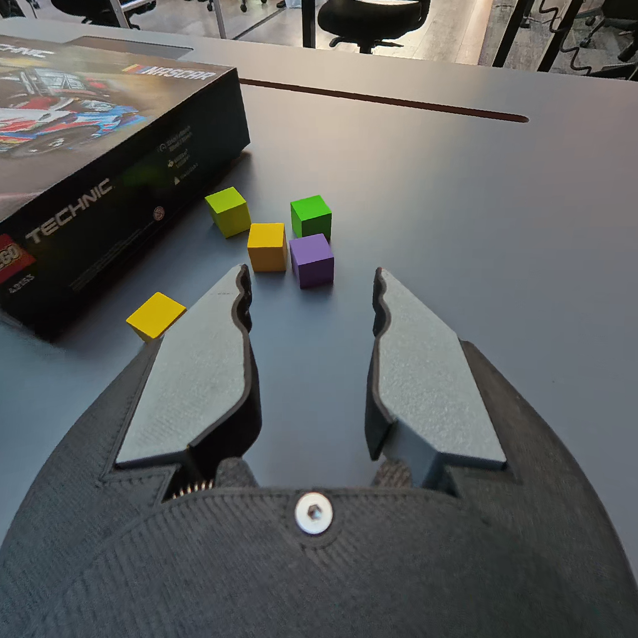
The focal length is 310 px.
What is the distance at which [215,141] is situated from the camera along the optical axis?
270mm

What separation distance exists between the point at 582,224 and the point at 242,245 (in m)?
0.283

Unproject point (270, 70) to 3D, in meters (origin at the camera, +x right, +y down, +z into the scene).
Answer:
(-0.076, -0.382, 0.450)

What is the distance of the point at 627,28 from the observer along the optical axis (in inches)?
60.94

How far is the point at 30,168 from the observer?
0.590 ft

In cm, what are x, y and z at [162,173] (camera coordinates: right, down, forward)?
(-12.2, -11.4, 23.2)

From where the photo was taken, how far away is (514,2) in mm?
3212

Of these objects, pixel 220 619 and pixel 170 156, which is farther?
pixel 170 156

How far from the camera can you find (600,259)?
238 mm

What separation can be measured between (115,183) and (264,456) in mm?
198

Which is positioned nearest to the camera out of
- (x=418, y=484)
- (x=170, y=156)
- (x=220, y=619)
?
(x=220, y=619)

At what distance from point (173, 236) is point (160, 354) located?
201 mm

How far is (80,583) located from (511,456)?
0.075m

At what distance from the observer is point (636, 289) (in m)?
0.222

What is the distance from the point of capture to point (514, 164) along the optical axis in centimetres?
30.8

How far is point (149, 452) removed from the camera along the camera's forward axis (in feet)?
0.207

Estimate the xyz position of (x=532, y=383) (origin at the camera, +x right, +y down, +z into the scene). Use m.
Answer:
(0.122, 0.036, 0.184)

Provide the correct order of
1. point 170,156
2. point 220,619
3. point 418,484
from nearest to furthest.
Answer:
point 220,619
point 418,484
point 170,156

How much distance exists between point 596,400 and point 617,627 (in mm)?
175

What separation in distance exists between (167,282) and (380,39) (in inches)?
81.86

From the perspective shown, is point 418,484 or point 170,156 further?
point 170,156

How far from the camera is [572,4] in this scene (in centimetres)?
123.7
